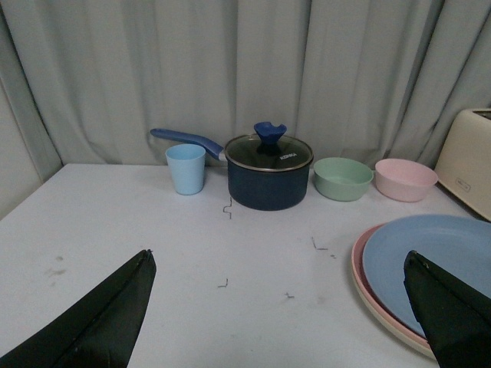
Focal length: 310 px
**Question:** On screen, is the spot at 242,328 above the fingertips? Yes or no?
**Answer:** No.

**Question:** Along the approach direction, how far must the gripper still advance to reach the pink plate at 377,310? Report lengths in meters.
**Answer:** 0.158 meters.

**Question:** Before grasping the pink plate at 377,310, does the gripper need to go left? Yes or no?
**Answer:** No.

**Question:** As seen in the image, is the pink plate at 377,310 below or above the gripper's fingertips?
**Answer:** Below.

